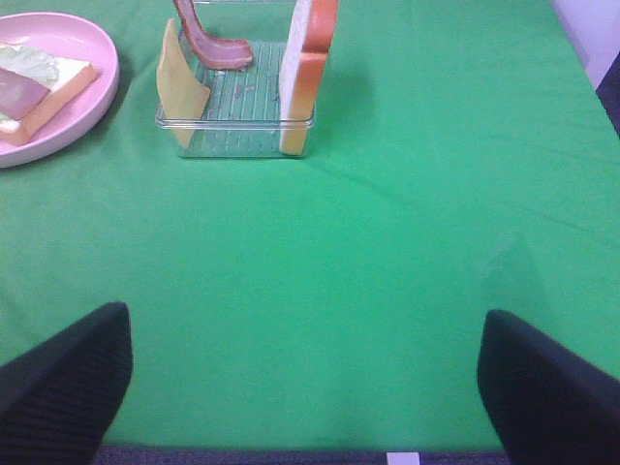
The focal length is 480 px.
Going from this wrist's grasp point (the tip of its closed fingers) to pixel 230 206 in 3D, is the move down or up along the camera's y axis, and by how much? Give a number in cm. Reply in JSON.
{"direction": "up", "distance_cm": 3.8}

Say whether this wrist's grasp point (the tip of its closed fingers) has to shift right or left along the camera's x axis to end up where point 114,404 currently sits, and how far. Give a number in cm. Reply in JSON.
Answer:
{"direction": "left", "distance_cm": 4.4}

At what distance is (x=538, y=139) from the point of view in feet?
1.460

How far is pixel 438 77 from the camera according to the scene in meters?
0.495

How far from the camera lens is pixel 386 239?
0.384m

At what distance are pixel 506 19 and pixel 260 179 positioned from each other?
35.0cm

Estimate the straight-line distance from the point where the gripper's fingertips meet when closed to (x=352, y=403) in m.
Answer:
0.216

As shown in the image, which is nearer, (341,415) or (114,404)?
(114,404)

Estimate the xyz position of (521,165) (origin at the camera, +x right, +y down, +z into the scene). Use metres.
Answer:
(0.185, -0.044, 0.427)

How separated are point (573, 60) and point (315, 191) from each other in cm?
31.9

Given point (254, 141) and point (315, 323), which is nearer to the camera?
point (315, 323)

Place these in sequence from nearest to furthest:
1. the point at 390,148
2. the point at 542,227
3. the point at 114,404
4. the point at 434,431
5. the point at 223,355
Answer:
the point at 114,404, the point at 434,431, the point at 223,355, the point at 542,227, the point at 390,148

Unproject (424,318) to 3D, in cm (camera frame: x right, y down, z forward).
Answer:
(8.2, 7.4, 34.7)

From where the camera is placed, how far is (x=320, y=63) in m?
0.356

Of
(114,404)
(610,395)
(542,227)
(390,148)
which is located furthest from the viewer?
(390,148)

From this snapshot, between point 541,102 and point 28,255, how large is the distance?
472mm

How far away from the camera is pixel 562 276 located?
1.197 ft

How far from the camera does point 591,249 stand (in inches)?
14.88

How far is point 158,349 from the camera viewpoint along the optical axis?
336 millimetres

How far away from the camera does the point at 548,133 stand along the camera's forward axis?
44.9cm

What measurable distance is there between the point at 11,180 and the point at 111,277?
142mm

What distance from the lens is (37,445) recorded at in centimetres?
7.9

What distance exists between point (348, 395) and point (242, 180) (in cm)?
19.7

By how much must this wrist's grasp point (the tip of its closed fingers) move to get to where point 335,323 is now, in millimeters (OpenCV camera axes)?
(18, 46, 225)

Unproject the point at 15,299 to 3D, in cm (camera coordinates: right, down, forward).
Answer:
(-21.5, 6.2, 35.7)

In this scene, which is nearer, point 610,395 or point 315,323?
point 610,395

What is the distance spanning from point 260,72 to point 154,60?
11.3 cm
